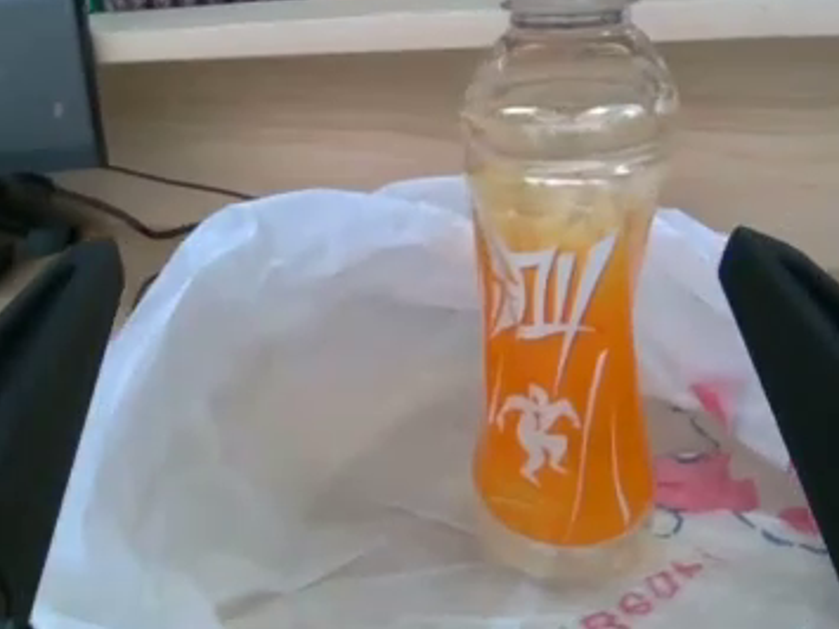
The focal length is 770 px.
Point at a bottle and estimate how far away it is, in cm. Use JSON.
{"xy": [568, 313], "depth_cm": 23.1}
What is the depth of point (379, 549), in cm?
30.6
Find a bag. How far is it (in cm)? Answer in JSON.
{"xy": [303, 452], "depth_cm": 32.1}
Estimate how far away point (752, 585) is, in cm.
27.2
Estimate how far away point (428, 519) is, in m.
0.319
